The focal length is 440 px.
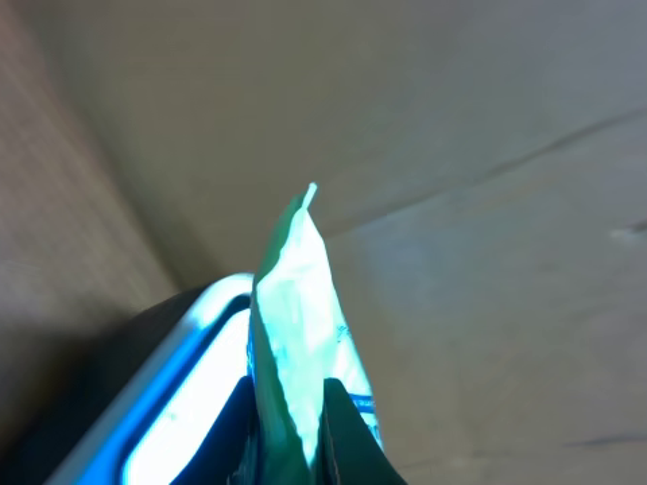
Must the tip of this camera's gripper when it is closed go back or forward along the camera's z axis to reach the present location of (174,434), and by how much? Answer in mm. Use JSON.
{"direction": "forward", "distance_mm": 33}

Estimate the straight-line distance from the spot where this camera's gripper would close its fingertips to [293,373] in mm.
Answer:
19

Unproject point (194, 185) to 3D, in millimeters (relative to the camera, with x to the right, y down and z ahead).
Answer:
(-73, -32, 243)

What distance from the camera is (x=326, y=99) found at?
0.671ft

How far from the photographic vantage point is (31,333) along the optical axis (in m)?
0.170

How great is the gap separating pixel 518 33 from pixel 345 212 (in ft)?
0.339

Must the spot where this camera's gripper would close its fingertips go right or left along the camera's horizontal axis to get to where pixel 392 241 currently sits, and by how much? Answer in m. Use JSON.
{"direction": "right", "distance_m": 0.040}

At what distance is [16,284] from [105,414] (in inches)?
3.40

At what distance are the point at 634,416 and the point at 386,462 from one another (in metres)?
0.201

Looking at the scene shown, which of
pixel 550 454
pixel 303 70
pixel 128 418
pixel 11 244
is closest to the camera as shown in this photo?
pixel 128 418

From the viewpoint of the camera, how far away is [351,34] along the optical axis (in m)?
0.192

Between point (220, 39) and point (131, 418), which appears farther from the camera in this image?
point (220, 39)

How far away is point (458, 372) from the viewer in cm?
22.6

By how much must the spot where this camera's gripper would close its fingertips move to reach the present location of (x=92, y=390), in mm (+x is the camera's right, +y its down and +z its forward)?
(-76, 18, 55)

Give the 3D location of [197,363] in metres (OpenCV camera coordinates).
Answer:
(-0.041, 0.039, 0.139)

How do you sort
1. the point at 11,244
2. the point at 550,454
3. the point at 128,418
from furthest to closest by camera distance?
the point at 550,454 > the point at 11,244 > the point at 128,418

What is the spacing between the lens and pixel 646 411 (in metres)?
0.203

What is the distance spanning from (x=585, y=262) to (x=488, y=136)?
6.7 cm

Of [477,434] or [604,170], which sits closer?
[604,170]

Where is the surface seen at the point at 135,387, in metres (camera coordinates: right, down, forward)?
(-0.057, 0.044, 0.128)

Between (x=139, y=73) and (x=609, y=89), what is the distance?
0.220 metres

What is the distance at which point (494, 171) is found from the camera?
7.52 inches

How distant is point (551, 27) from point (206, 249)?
19.5cm

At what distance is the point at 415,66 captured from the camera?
0.188m

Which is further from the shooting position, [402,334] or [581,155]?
[402,334]

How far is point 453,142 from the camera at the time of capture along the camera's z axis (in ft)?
0.632

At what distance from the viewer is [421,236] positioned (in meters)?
0.210
